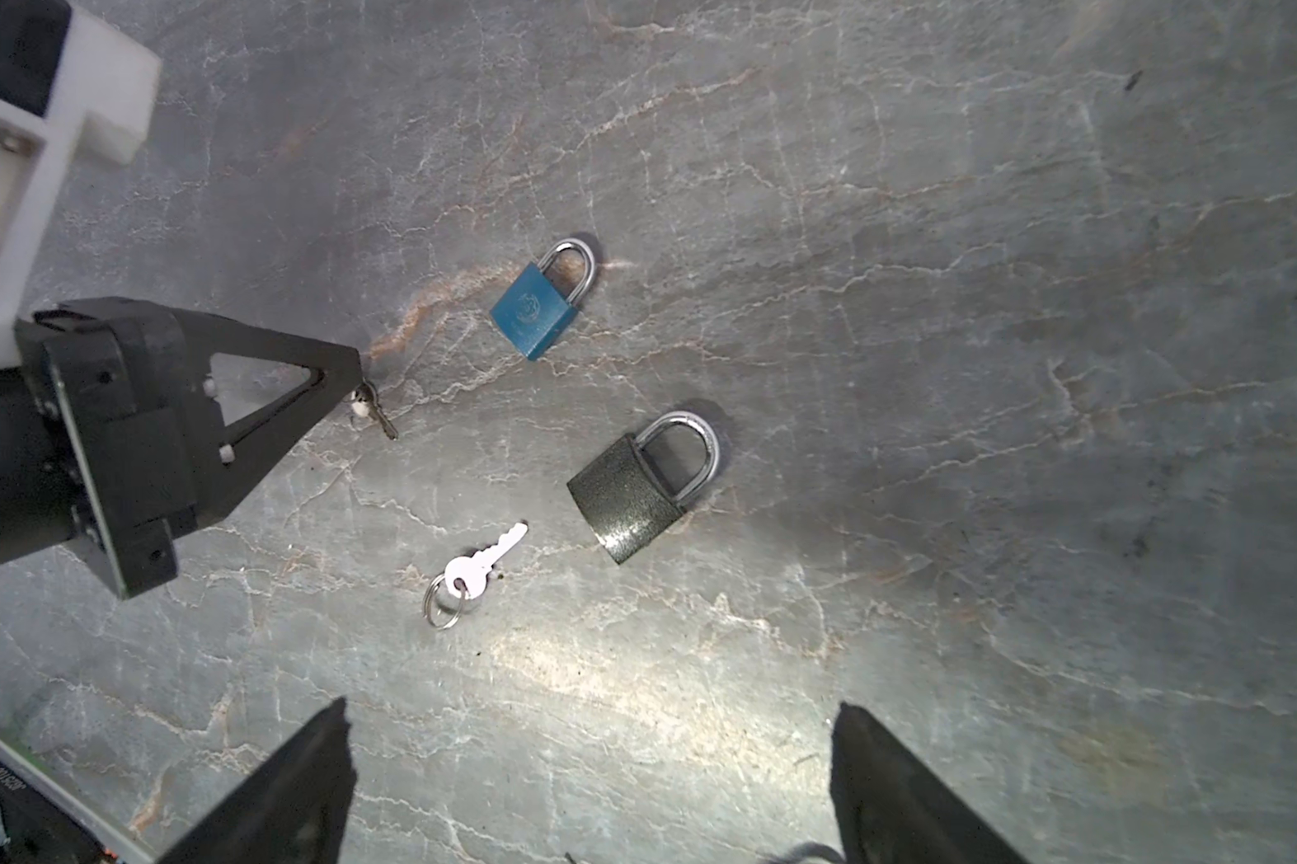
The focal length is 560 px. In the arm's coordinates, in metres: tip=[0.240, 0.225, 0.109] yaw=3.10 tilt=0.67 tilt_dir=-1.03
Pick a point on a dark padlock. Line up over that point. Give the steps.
Dark padlock: pixel (622, 496)
Where the gripper would land: (700, 605)
Gap right in the picture ~ -0.022 m
Gap up in the picture ~ 0.034 m
Picture right, in the arm's axes = (cos(yaw), sin(yaw)) = (cos(3.10), sin(3.10)) = (-0.999, 0.042)
Picture up, in the arm's axes = (-sin(yaw), cos(yaw)) = (-0.042, -0.999)
Move = gap right * picture right + gap up * picture up = -0.022 * (-0.999, 0.042) + 0.034 * (-0.042, -0.999) = (0.021, -0.035) m
Target = tip + move = (0.240, 0.225) + (0.021, -0.035) = (0.261, 0.190) m
Length of the move = sqrt(0.021**2 + (-0.035)**2) = 0.041 m
Lined up already (within 0.02 m)? 0.041 >= 0.02, so no
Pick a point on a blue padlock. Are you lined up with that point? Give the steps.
Blue padlock: pixel (534, 311)
Where the gripper would land: (700, 605)
Gap right in the picture ~ -0.056 m
Gap up in the picture ~ 0.096 m
Picture right, in the arm's axes = (cos(yaw), sin(yaw)) = (cos(3.10), sin(3.10)) = (-0.999, 0.042)
Picture up, in the arm's axes = (-sin(yaw), cos(yaw)) = (-0.042, -0.999)
Move = gap right * picture right + gap up * picture up = -0.056 * (-0.999, 0.042) + 0.096 * (-0.042, -0.999) = (0.052, -0.098) m
Target = tip + move = (0.240, 0.225) + (0.052, -0.098) = (0.292, 0.127) m
Length of the move = sqrt(0.052**2 + (-0.098)**2) = 0.111 m
Lined up (within 0.02 m)? 0.111 >= 0.02, so no
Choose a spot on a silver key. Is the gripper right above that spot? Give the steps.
Silver key: pixel (468, 572)
Where the gripper would land: (700, 605)
Gap right in the picture ~ -0.089 m
Gap up in the picture ~ 0.004 m
Picture right, in the arm's axes = (cos(yaw), sin(yaw)) = (cos(3.10), sin(3.10)) = (-0.999, 0.042)
Picture up, in the arm's axes = (-sin(yaw), cos(yaw)) = (-0.042, -0.999)
Move = gap right * picture right + gap up * picture up = -0.089 * (-0.999, 0.042) + 0.004 * (-0.042, -0.999) = (0.089, -0.008) m
Target = tip + move = (0.240, 0.225) + (0.089, -0.008) = (0.329, 0.217) m
Length of the move = sqrt(0.089**2 + (-0.008)**2) = 0.089 m
Lined up (within 0.02 m)? 0.089 >= 0.02, so no
